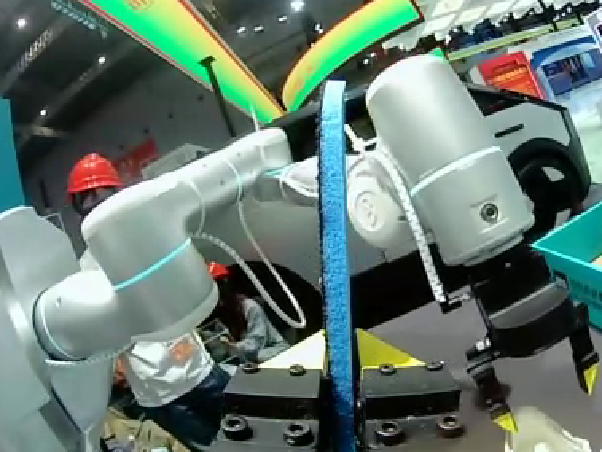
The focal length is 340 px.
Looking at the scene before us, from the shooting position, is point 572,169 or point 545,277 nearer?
point 545,277

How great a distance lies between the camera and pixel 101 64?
209.70 inches

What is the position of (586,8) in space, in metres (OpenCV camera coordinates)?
(7.062, -5.533, 4.834)

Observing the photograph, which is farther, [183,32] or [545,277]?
[183,32]

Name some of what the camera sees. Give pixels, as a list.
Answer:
- insole (336,322)

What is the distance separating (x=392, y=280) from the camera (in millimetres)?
2657

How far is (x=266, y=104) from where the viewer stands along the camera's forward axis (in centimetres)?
666.1

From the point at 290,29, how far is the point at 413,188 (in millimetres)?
7322

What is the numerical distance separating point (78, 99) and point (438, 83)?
8.023m

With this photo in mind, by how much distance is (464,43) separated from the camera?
619.5 cm

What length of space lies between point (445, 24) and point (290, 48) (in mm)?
3489

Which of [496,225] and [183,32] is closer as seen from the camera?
[496,225]

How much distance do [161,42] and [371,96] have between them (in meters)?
6.473

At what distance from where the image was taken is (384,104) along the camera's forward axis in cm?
27.7

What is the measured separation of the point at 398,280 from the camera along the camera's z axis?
2.650 metres

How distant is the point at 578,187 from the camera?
93.23 inches

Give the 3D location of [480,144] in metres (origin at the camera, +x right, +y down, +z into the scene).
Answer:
(0.146, -0.067, 0.243)

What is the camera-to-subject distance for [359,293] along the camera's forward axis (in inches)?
106.74
